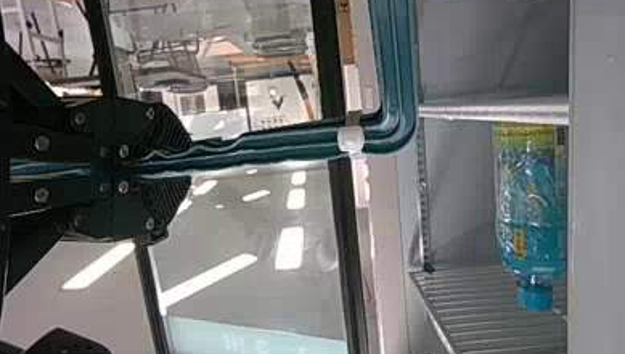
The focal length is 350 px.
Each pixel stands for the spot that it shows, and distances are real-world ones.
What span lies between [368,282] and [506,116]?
0.488 metres

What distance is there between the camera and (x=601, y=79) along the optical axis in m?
0.096

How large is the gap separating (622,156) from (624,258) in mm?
28

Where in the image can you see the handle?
[399,57]

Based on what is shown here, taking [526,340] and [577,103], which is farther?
[526,340]

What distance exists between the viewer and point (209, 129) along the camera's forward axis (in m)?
0.734

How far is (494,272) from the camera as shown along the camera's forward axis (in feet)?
1.962

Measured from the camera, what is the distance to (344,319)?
2.195 ft

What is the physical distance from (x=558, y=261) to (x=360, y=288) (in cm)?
37.0

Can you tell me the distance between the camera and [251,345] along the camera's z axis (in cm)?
76.9

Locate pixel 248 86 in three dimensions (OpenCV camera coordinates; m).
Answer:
(-0.130, -0.184, 0.696)

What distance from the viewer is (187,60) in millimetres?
714

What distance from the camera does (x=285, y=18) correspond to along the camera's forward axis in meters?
0.650

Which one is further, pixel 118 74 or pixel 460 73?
pixel 118 74

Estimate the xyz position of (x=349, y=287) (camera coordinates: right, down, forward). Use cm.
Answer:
(6.7, 20.1, 64.2)

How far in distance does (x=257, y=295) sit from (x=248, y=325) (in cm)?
8.0

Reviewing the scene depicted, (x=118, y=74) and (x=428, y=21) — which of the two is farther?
(x=118, y=74)

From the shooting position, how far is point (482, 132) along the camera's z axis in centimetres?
58.5
